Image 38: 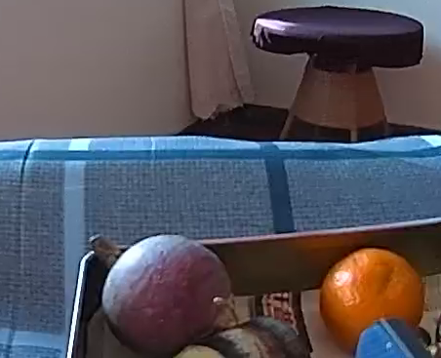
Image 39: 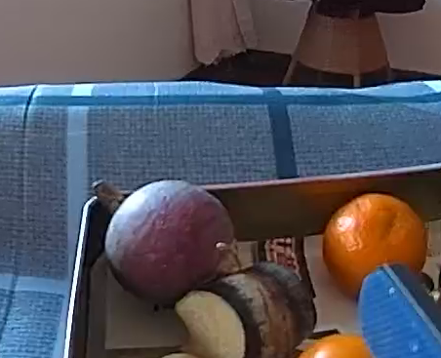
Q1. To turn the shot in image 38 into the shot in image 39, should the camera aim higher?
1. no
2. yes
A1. 1.

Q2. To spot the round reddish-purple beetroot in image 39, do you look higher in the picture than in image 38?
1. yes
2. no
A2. 1.

